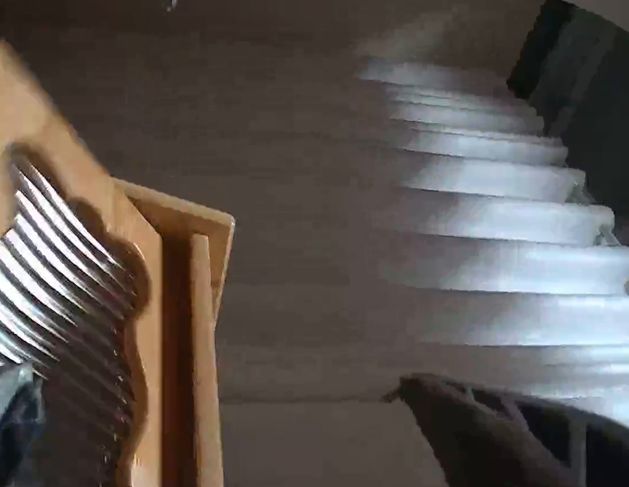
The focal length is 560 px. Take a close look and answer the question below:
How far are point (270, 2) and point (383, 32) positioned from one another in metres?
0.574

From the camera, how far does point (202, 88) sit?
2235 millimetres

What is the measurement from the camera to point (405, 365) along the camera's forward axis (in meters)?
1.540

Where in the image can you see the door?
(8, 130)

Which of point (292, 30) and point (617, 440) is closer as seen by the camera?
point (617, 440)

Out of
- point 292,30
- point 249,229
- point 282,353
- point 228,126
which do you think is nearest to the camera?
point 282,353

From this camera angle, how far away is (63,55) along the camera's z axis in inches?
83.66

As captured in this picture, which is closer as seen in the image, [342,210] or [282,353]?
[282,353]

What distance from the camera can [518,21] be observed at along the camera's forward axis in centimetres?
270.5

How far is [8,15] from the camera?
227.2 centimetres

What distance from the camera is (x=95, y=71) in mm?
2112

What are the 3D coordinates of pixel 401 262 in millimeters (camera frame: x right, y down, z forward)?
(285, 64, 1834)

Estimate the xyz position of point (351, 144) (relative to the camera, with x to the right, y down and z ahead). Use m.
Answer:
(0.156, -0.389, 2.214)

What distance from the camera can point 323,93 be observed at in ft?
7.957

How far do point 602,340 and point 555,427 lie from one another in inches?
79.08

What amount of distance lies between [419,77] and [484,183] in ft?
2.507

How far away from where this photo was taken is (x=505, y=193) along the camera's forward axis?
2.287 metres

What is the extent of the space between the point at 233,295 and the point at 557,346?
1008 mm
